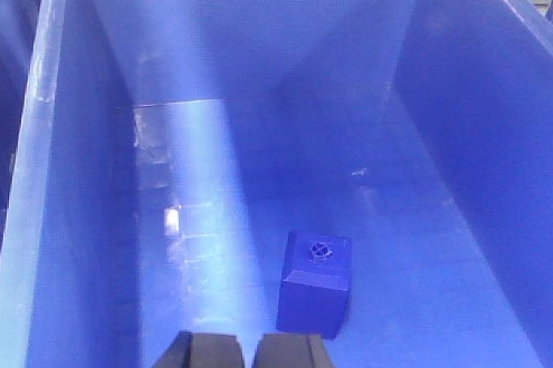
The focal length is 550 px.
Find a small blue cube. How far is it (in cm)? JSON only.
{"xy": [314, 284], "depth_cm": 35.6}
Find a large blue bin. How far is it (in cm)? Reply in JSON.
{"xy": [67, 223], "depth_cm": 31.8}
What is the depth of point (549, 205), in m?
0.373
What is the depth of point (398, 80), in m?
0.582
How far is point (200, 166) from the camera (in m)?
0.530
